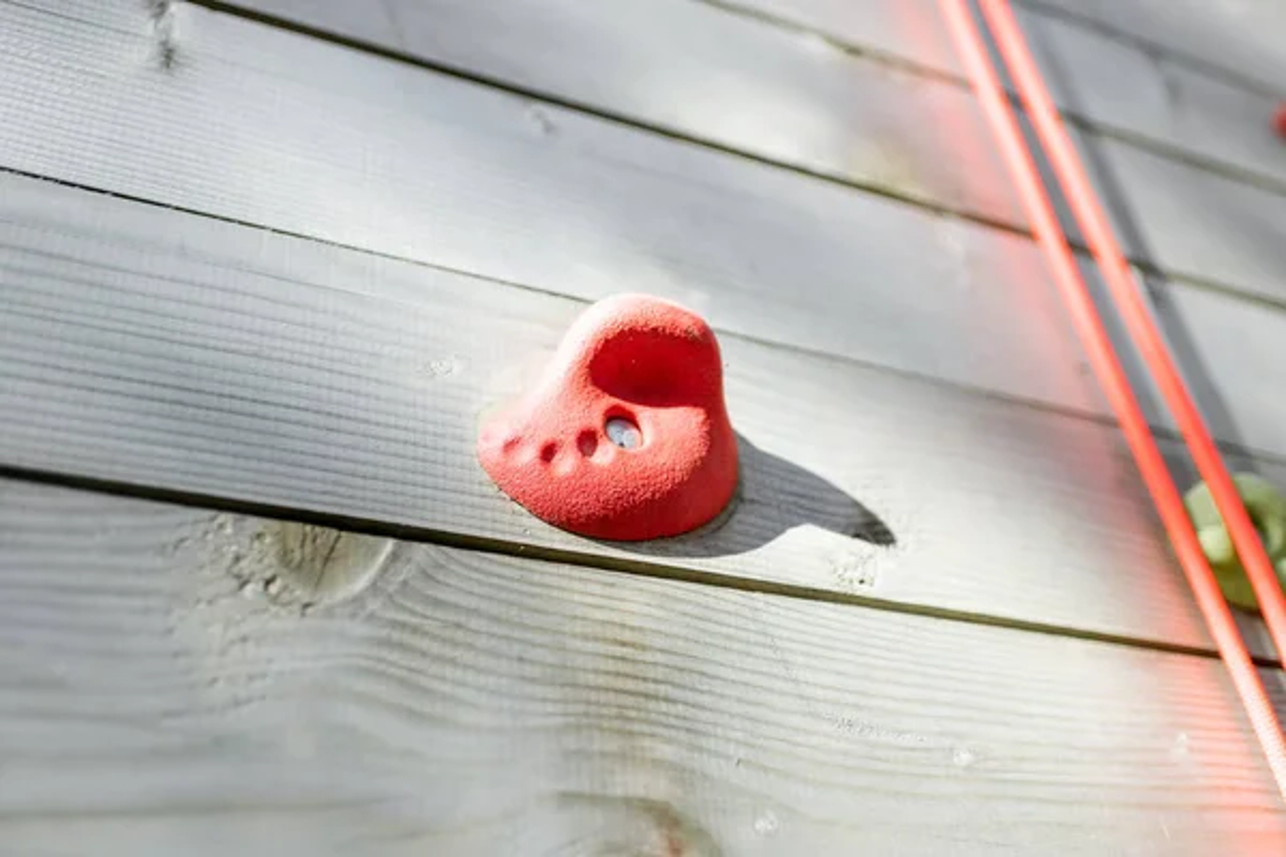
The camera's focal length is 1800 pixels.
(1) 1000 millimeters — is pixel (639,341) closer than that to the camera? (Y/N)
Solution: Y
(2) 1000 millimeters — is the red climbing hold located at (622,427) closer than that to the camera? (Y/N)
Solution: Y
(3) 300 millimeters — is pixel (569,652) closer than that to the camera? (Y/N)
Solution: N
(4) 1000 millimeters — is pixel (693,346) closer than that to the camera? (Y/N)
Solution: Y
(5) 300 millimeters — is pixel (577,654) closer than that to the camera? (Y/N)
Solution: N
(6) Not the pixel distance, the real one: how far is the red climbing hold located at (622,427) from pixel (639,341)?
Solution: Measured in 3D, the distance from the red climbing hold located at (622,427) to pixel (639,341) is 3.9 centimeters.
